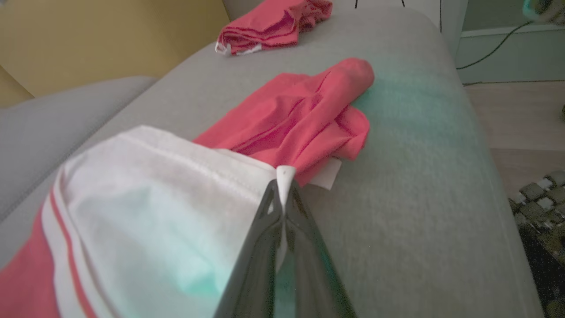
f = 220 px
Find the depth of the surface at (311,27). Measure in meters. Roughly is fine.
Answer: Somewhere near 0.33 meters.
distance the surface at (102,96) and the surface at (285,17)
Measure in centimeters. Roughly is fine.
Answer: ~48 centimeters
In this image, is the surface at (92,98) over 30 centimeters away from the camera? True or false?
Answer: true
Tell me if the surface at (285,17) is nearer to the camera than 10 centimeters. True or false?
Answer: false
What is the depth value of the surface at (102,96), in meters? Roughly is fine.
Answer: Its depth is about 0.49 meters.
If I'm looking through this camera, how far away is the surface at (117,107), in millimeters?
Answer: 466 millimeters or so.
